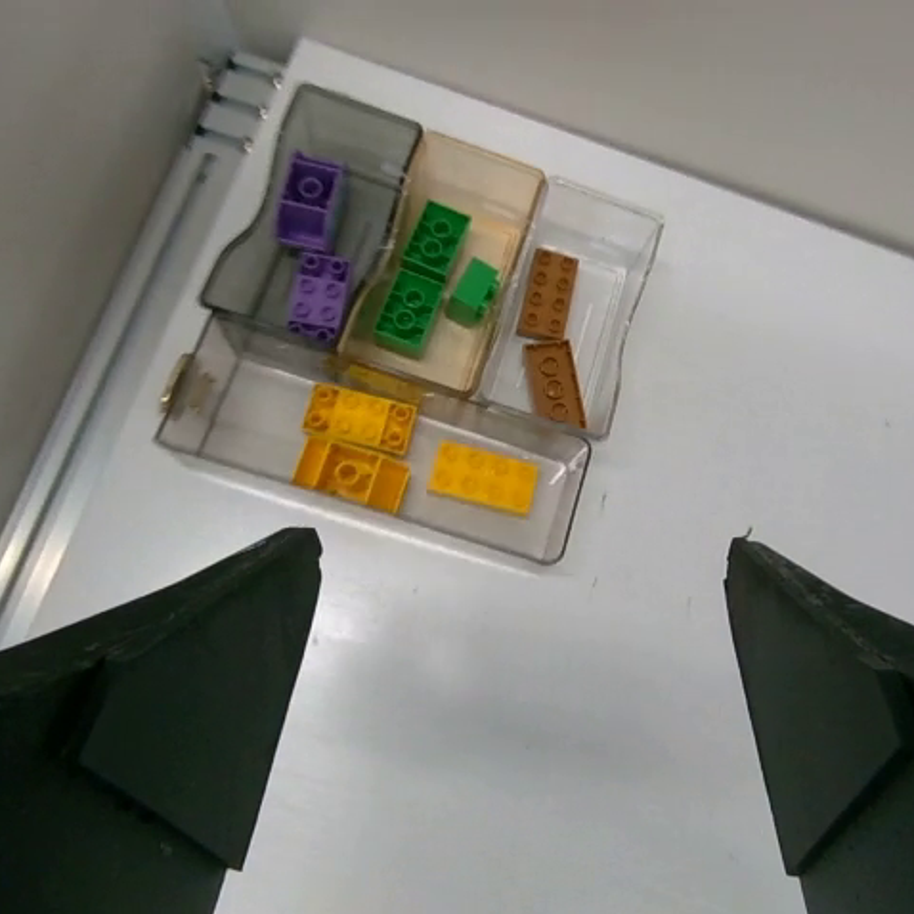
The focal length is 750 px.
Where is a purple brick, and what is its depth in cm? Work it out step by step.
Pixel: (312, 195)
Edges: (301, 247), (322, 161)
Span in pixels = sqrt((322 - 301)^2 + (247 - 161)^2) = 89 px
Physical span ≈ 5.5 cm
Depth = focal length * physical span / span in pixels = 750 * 5.5 / 89 = 46.3 cm
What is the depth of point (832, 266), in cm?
57.7
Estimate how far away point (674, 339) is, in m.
0.535
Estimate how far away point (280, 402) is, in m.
0.469
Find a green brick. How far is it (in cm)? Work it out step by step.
Pixel: (410, 306)
Edges: (394, 351), (422, 278)
Span in pixels = sqrt((422 - 394)^2 + (351 - 278)^2) = 78 px
Physical span ≈ 5.3 cm
Depth = focal length * physical span / span in pixels = 750 * 5.3 / 78 = 51.0 cm
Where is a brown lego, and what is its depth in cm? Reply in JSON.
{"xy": [551, 278], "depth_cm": 51.2}
